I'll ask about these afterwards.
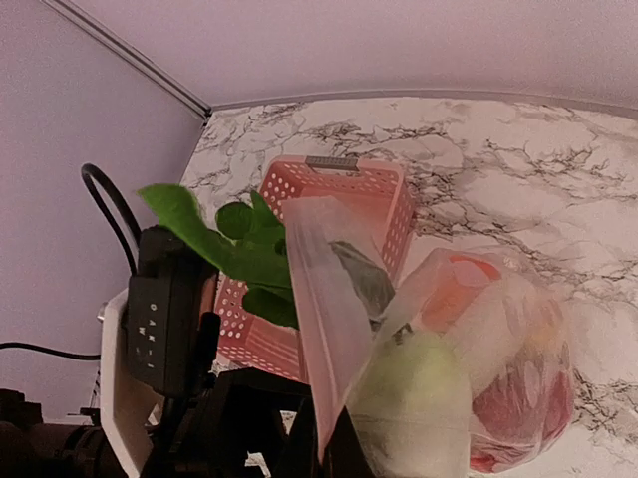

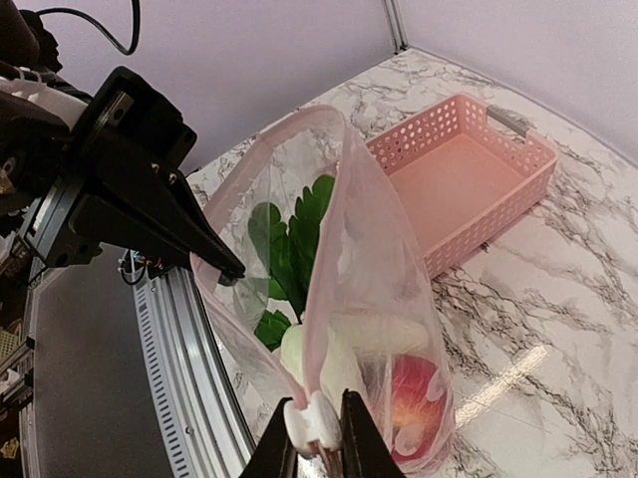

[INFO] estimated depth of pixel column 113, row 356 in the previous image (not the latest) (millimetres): 92
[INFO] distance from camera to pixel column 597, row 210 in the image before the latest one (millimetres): 307
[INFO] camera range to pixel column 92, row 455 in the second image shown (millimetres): 416
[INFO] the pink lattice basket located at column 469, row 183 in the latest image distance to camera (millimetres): 480
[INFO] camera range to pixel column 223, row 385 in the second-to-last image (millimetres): 144
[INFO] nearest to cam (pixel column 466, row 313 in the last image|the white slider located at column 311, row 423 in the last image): white slider located at column 311, row 423 in the last image
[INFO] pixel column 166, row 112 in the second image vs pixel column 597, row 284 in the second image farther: pixel column 597, row 284 in the second image
